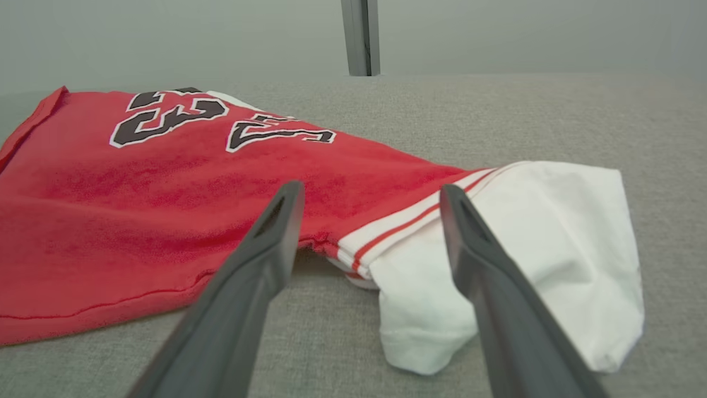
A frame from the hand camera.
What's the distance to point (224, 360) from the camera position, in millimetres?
The camera is 63 mm from point (224, 360).
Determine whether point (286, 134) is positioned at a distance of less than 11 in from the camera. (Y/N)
Y
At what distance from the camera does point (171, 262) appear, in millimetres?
183 mm from the camera.
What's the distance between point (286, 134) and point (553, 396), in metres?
I get 0.190 m.
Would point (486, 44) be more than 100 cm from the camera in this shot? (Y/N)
N
